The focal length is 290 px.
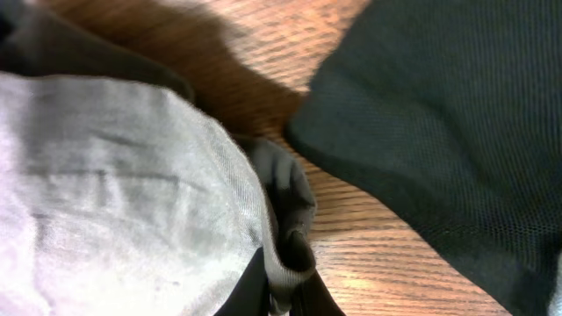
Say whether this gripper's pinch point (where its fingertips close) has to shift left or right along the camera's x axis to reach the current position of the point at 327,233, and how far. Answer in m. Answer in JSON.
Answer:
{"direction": "right", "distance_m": 0.018}

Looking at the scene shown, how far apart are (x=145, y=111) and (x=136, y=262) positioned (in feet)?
0.239

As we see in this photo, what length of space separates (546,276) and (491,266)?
1.3cm

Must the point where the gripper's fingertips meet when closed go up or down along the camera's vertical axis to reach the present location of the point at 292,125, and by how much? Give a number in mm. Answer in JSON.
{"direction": "up", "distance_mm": 44}

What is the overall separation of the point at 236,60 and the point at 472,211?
8.2 centimetres

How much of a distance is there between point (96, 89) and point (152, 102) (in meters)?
0.024

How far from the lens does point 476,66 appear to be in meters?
0.068

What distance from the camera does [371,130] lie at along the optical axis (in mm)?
80

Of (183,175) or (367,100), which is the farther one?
(183,175)

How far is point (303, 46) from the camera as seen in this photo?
79 millimetres

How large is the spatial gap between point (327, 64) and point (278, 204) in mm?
47

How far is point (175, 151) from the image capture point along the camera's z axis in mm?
101

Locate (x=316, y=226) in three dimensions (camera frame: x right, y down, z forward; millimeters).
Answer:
(14, 25, 102)

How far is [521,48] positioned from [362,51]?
35 mm

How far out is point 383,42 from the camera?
7.1cm

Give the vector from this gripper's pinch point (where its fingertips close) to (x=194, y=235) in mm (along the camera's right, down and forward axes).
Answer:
(-33, -4, 18)

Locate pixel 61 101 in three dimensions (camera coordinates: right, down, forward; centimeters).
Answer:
(-8.3, -2.1, 10.9)

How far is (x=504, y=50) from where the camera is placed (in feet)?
0.213

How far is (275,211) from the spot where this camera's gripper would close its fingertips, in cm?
1.6

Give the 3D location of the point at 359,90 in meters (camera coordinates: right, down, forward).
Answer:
(0.022, -0.018, 0.078)

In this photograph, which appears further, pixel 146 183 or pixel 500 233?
pixel 146 183

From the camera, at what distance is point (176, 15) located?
0.285 feet

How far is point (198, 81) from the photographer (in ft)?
0.305

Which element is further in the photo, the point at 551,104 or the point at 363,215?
the point at 363,215

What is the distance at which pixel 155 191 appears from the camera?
10.9 cm
